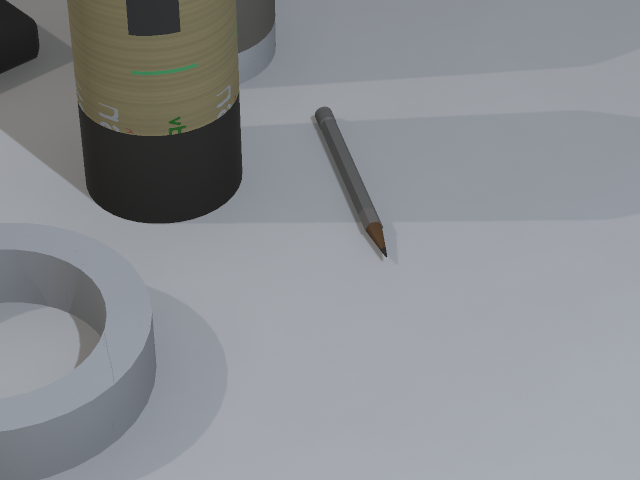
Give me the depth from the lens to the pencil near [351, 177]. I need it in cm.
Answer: 73.7 cm
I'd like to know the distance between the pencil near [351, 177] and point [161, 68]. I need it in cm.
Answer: 9.3 cm
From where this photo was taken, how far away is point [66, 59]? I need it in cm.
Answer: 81.4 cm
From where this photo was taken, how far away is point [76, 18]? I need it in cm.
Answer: 68.7 cm
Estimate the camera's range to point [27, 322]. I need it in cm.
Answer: 68.3 cm
